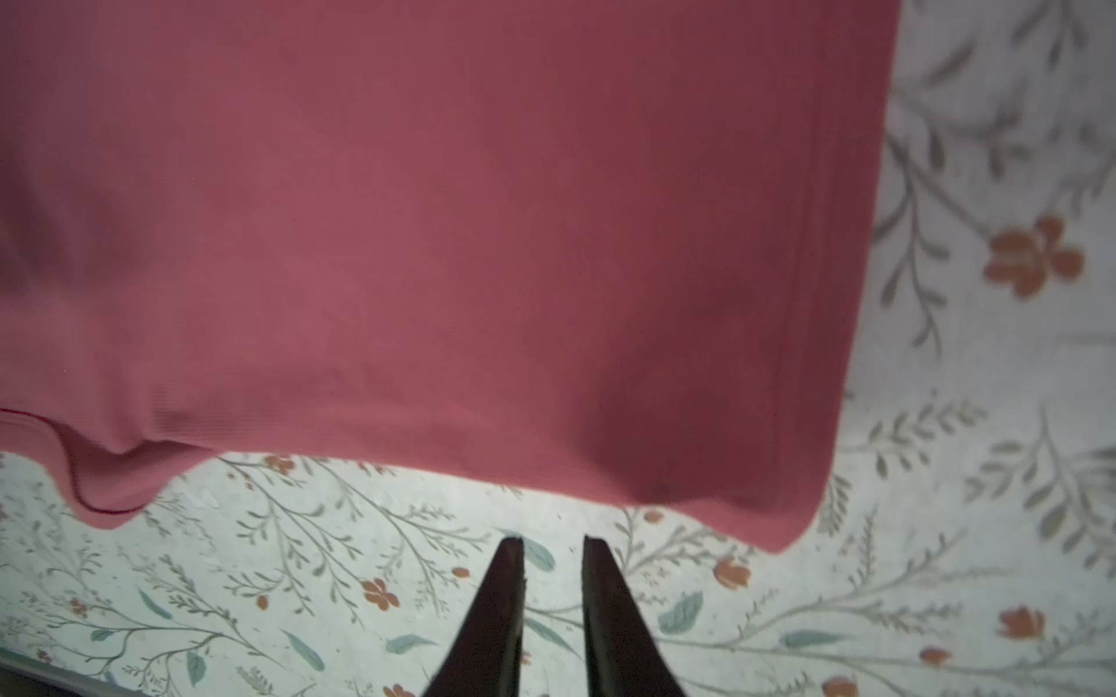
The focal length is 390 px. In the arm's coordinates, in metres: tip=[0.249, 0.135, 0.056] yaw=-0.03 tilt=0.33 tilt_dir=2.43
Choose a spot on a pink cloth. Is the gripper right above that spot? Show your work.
Pink cloth: at (482, 240)
Going straight down, the gripper lands at: (580, 466)
Offset right in the image ≈ -0.029 m
Offset up in the image ≈ 0.069 m
Image right, in the arm's axes = (cos(yaw), sin(yaw)) = (cos(-0.03), sin(-0.03)) = (1.000, -0.030)
Image up, in the arm's axes = (-sin(yaw), cos(yaw)) = (0.030, 1.000)
Move = offset right × image right + offset up × image up = -0.029 × (1.000, -0.030) + 0.069 × (0.030, 1.000) = (-0.027, 0.070) m
New position = tip + move = (0.249, 0.135) + (-0.027, 0.070) = (0.222, 0.205) m
Length of the move = √((-0.027)² + 0.070²) = 0.075 m
Lined up (within 0.02 m)? 0.075 ≥ 0.02, so no
